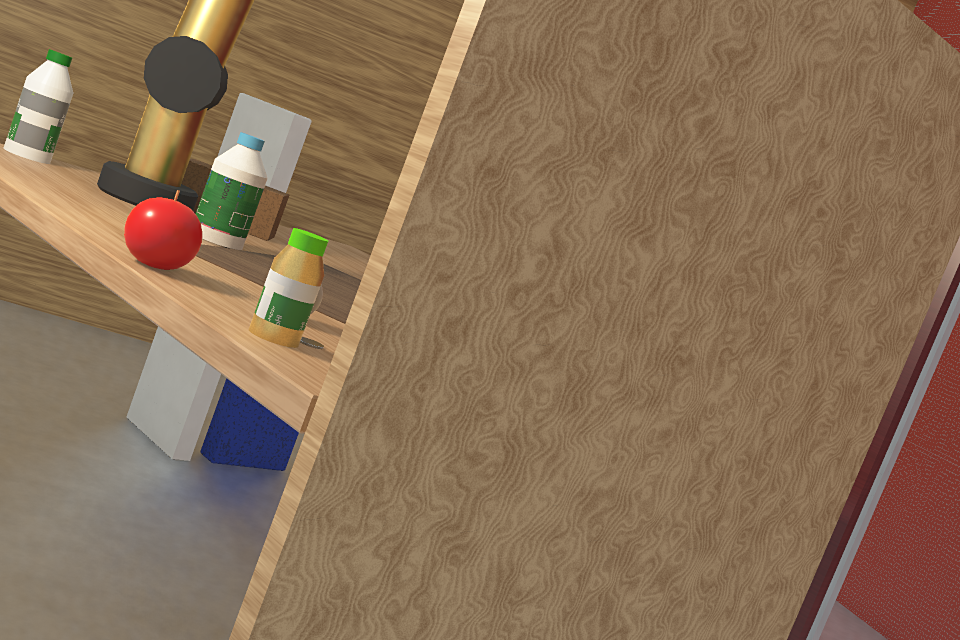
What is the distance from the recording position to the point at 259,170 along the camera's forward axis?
1371 mm

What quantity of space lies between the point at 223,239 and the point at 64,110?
325 millimetres

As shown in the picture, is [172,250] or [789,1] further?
[172,250]

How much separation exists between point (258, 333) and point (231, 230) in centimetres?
46.0

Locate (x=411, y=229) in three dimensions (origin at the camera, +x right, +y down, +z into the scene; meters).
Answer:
(-0.045, -0.059, 0.767)

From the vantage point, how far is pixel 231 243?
1.373 metres

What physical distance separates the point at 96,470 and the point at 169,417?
329mm

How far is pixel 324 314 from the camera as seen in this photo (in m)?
1.166

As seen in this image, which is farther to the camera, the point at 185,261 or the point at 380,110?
the point at 380,110

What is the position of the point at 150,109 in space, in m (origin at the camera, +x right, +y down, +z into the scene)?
(-0.410, -0.262, 1.454)

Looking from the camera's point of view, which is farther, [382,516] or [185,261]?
[185,261]

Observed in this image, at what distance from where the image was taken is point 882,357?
48.68 inches

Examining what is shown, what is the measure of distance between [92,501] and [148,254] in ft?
5.251

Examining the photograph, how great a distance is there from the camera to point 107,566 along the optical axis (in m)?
2.205

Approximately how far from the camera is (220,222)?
136.1 centimetres

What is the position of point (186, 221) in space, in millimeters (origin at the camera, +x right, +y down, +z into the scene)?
(-263, -88, 1046)

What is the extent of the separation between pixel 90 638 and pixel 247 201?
93.8 cm

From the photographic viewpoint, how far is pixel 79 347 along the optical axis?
363.7 cm

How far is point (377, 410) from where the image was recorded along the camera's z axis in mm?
801

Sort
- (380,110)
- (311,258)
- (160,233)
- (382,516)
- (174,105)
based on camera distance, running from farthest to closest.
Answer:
(380,110)
(174,105)
(160,233)
(311,258)
(382,516)

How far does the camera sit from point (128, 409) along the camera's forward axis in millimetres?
3205

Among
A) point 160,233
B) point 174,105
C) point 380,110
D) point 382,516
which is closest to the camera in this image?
point 382,516

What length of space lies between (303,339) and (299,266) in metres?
0.082
